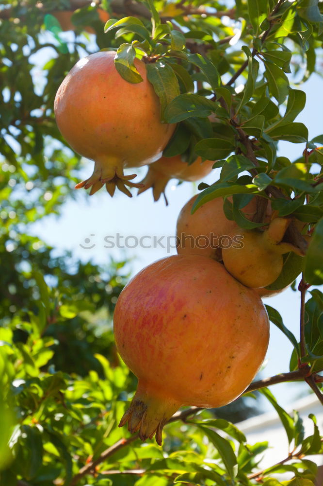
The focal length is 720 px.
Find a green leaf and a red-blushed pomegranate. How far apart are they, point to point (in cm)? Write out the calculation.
Green leaf: pixel (250, 78), depth: about 48.6 cm
Red-blushed pomegranate: pixel (186, 339), depth: about 42.7 cm
Offset across the image: about 17.3 cm
Depth offset = 48.6 - 42.7 = 5.9 cm
Distance = sqrt(offset across the image^2 + depth offset^2) = sqrt(17.3^2 + 5.9^2) = 18.3 cm
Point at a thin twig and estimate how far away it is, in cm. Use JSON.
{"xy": [302, 316], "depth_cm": 47.5}
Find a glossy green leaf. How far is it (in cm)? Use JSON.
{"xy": [222, 192], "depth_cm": 42.0}
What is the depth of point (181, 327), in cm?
42.9
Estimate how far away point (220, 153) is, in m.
0.51
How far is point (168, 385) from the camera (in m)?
0.44
